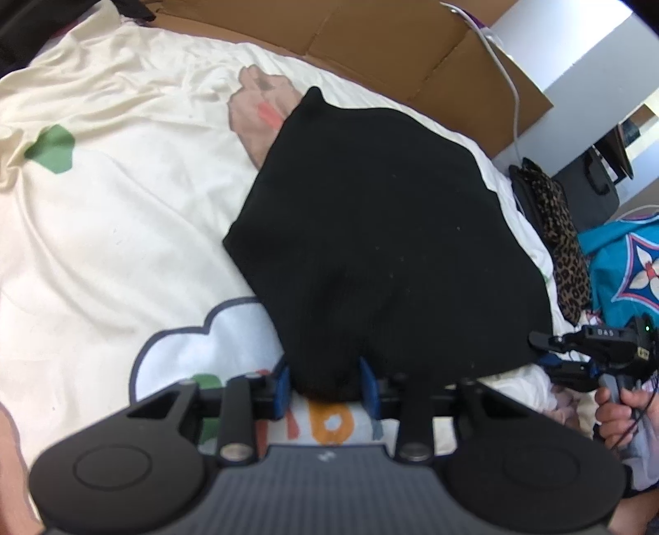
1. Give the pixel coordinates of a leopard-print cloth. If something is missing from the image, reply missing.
(564, 243)
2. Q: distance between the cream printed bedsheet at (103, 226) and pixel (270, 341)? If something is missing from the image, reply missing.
4.5 inches
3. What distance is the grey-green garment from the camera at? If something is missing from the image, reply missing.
missing
